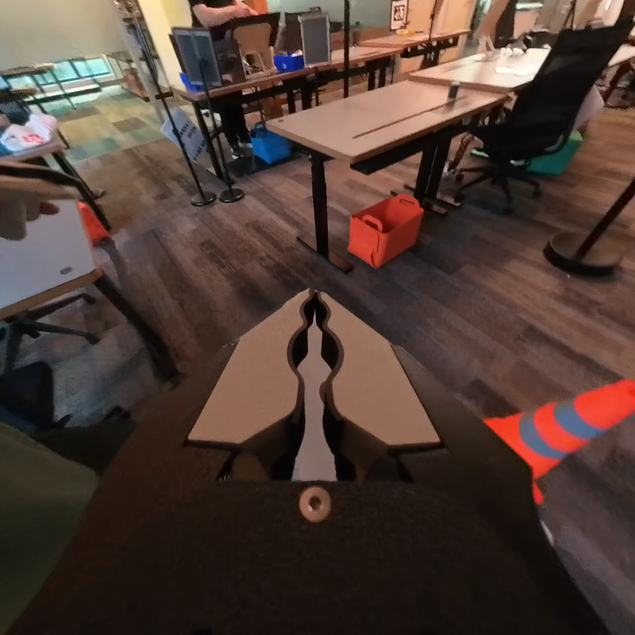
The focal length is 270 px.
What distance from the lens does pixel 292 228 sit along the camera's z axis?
220.4 cm

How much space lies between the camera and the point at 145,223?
2407 mm

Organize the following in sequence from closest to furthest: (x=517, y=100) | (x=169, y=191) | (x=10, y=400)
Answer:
(x=10, y=400)
(x=517, y=100)
(x=169, y=191)

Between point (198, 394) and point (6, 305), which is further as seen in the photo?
point (6, 305)

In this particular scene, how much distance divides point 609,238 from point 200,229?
3.072 meters

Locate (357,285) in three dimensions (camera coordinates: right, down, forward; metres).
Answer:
(0.256, -0.207, 1.726)

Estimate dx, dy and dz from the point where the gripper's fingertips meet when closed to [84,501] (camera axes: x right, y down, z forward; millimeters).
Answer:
(-188, 163, 62)

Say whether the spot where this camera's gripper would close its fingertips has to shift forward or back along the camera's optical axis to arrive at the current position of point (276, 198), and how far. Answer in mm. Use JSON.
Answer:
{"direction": "forward", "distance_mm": 2412}

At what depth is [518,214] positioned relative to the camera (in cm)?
210.3

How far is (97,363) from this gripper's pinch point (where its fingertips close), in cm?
179.9

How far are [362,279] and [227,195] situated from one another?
1731mm

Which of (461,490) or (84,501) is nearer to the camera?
(461,490)

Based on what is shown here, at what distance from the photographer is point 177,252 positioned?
2.091 meters

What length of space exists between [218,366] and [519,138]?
8.588 feet

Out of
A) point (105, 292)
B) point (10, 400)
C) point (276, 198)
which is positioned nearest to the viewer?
point (10, 400)

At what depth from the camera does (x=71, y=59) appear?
301.1 cm

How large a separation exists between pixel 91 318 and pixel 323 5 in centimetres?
577.6

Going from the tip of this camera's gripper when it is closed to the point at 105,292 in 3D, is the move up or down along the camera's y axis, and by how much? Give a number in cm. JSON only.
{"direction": "up", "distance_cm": 9.7}

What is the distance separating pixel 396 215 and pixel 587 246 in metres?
1.160

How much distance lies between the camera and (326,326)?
0.106m

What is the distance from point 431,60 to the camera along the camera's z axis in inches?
150.09

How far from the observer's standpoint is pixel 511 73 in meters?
1.745

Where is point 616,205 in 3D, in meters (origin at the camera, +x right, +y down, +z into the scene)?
(1.644, -0.613, 1.464)

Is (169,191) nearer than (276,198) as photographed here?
No

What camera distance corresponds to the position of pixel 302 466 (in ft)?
3.551

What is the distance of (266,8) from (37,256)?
354.8 centimetres

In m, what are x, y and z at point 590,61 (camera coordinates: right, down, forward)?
(1.572, -1.473, 1.532)
